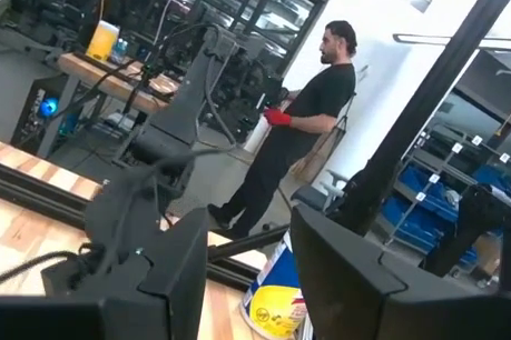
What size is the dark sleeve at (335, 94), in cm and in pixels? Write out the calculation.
True size ~ 27.1 cm
Edge pixels: (329, 115), (341, 74)
Size in pixels = sqrt((341 - 329)**2 + (115 - 74)**2) = 43 px
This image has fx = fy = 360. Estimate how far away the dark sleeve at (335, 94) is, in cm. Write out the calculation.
Distance = focal length * true size / size in pixels = 360 * 27.1 / 43 = 226.9 cm
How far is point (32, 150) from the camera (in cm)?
236.1
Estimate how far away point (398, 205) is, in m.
4.82
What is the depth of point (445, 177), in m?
4.86
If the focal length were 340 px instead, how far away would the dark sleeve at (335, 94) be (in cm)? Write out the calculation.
Distance = focal length * true size / size in pixels = 340 * 27.1 / 43 = 214.3 cm
